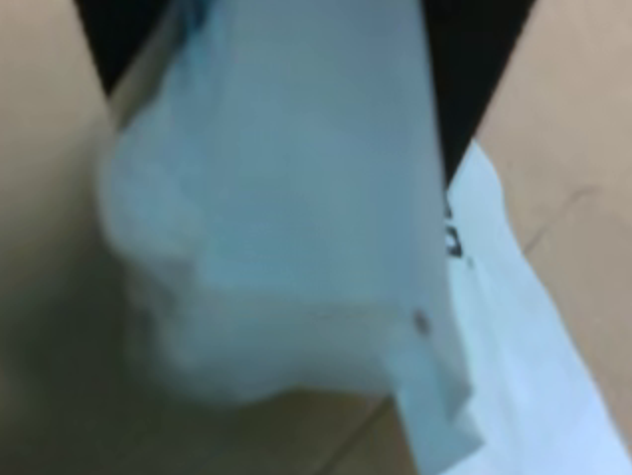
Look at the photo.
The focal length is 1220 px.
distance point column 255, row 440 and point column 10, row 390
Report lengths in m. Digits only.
0.024
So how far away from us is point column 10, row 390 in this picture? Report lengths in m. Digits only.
0.113
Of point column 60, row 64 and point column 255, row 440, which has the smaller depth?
point column 255, row 440
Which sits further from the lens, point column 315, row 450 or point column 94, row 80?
point column 94, row 80
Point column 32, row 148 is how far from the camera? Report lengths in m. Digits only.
0.134
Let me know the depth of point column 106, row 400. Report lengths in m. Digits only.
0.115
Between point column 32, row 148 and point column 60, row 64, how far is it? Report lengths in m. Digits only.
0.014
